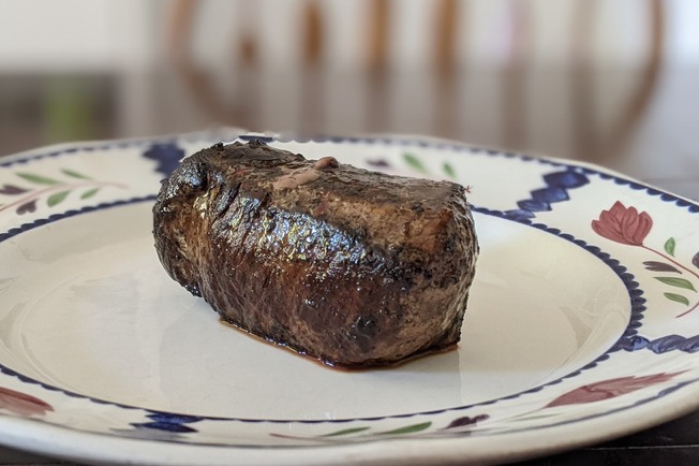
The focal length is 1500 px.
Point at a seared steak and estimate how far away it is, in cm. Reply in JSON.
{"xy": [321, 251], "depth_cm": 37.6}
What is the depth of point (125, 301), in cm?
42.9
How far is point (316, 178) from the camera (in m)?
0.392
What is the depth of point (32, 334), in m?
0.401
